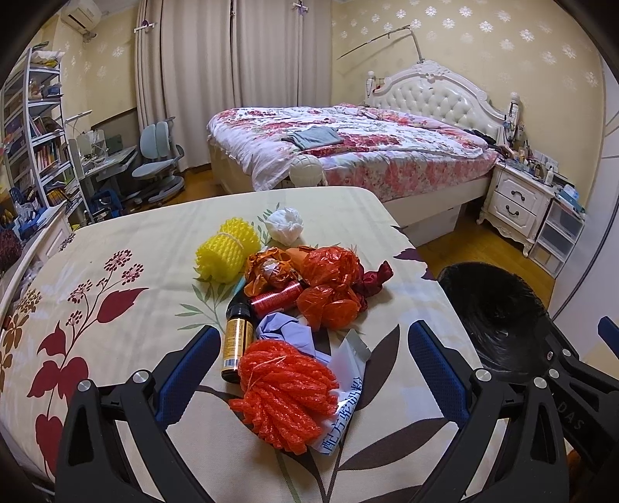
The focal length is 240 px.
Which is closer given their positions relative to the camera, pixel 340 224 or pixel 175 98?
pixel 340 224

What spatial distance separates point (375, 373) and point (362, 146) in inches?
31.25

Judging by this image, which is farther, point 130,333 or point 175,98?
point 175,98

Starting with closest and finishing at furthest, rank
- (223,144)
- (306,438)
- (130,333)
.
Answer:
(306,438) → (130,333) → (223,144)

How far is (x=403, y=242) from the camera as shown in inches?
12.53

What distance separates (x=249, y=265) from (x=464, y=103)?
2437mm

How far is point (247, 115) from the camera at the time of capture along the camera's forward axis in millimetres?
1634

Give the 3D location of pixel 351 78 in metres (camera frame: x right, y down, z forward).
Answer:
(0.564, -2.556, 2.593)

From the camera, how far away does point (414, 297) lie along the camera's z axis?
0.785 feet

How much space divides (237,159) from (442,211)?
1138mm

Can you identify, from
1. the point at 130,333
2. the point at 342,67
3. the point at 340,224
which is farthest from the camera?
the point at 342,67

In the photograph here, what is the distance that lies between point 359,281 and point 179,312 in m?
0.189

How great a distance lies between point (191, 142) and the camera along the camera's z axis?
7.516 feet

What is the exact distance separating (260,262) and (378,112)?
6.915ft

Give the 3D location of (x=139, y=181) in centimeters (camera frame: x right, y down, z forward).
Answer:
(-195.0, -89.0, 207.6)

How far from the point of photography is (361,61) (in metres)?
2.315

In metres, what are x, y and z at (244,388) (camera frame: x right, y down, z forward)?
(-0.042, 0.082, 0.131)

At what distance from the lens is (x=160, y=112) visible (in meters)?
1.850

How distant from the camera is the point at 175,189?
1.993 m

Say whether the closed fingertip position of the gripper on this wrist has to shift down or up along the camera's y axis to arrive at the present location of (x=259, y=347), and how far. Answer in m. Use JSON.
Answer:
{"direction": "down", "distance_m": 0.022}

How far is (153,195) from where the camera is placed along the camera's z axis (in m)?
1.976

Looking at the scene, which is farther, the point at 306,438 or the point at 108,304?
the point at 108,304

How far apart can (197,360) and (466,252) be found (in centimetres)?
162.4

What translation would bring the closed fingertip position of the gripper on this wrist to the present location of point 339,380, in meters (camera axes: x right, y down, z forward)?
(0.020, 0.049, 0.020)

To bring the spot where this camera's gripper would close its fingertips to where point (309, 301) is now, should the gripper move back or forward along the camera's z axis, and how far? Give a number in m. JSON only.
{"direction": "forward", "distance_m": 0.064}

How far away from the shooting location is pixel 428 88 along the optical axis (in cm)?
173.2

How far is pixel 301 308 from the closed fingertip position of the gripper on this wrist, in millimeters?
66
